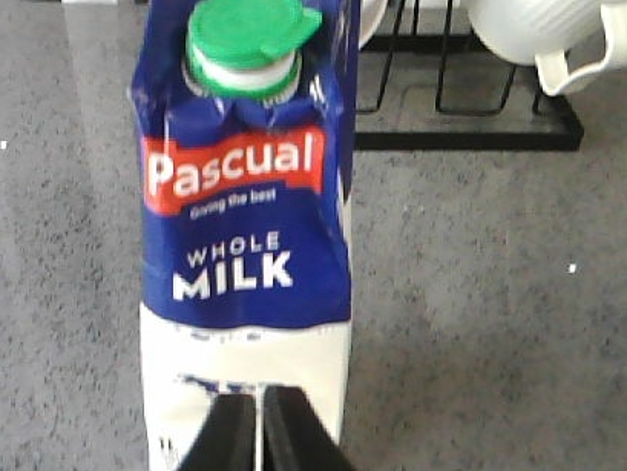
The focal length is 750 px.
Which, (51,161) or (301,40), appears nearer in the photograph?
(301,40)

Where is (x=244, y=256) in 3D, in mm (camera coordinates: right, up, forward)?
(-20, -6, 216)

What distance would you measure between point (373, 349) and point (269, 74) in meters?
0.202

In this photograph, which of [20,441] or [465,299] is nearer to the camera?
[20,441]

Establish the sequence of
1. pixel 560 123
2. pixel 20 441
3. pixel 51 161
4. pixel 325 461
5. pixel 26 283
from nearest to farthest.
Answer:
pixel 325 461, pixel 20 441, pixel 26 283, pixel 51 161, pixel 560 123

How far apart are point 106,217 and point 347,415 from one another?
0.607 feet

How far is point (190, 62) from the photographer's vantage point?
19.5cm

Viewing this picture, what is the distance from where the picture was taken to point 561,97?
52.0 centimetres

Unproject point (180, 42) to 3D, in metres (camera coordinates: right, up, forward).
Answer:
(-0.036, 0.051, 0.200)

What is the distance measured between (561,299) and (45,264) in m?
0.271

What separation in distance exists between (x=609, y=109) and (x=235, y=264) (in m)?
0.406

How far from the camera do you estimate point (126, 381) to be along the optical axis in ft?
1.123

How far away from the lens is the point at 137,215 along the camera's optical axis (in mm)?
428

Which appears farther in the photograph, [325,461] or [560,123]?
[560,123]

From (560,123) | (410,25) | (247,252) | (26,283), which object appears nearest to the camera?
(247,252)

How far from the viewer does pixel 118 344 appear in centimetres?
35.8

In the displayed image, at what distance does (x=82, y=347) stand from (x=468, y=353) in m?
0.185

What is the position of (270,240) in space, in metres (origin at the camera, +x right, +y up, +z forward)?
(-0.012, -0.001, 0.216)

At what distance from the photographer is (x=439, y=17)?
0.604 metres

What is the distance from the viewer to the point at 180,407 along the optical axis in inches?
10.27

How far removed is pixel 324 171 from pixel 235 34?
0.043 m

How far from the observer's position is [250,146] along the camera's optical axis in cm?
20.0

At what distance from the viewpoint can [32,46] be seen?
56.4 centimetres
